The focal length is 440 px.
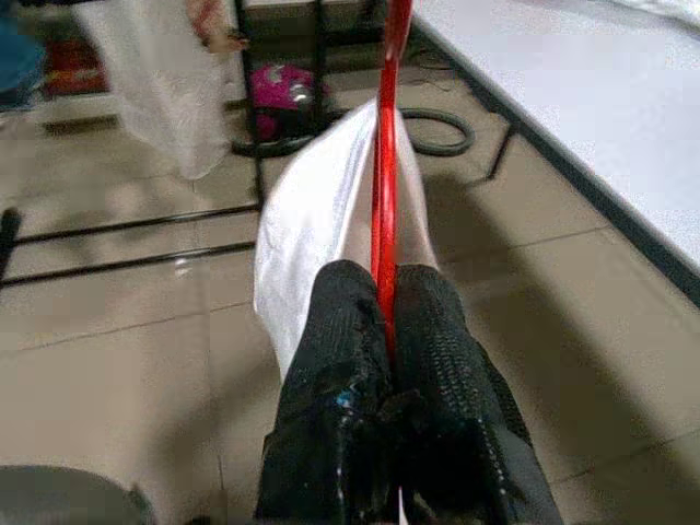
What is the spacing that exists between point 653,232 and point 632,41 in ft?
0.931

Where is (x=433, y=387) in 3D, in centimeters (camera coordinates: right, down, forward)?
(1.2, 1.8, 6.1)

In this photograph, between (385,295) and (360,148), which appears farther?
(360,148)

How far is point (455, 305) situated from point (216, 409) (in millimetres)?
898

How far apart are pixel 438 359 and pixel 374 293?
0.073ft

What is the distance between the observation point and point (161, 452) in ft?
2.705

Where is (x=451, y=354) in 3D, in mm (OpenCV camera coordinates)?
(15, 14, 63)

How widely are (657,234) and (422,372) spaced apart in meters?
0.202

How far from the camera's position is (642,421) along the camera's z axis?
0.877m

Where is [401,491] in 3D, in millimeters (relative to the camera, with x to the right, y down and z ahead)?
(7, 33, 61)

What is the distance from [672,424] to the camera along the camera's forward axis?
874 mm

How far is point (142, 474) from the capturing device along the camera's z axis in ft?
2.624

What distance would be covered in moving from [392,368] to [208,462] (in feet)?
2.865

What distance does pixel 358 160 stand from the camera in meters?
0.128

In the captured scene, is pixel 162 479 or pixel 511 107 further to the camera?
pixel 162 479

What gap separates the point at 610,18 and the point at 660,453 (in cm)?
80.9

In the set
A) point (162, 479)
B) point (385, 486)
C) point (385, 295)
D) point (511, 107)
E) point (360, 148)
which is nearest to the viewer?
point (385, 486)

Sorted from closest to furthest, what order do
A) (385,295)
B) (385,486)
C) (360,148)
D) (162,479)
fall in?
(385,486), (385,295), (360,148), (162,479)

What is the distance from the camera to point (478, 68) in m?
0.353

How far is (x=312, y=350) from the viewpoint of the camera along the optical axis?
0.218 ft

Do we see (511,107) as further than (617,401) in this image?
No

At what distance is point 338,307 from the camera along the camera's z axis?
0.074 m

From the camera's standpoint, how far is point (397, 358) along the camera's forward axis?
7.0 cm
